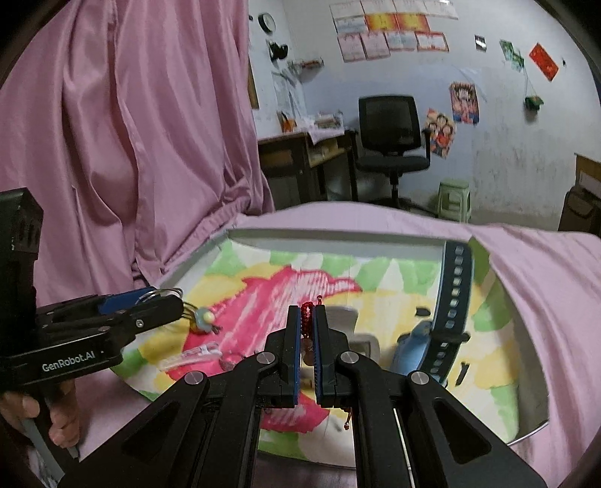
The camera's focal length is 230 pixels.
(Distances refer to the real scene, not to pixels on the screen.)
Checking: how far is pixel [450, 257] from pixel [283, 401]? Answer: 4.2 in
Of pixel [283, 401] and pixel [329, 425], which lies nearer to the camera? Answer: Pixel [283, 401]
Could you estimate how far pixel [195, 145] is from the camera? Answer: 26.0 in
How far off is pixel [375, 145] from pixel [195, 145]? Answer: 52.0 in
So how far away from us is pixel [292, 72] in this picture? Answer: 58.0 in
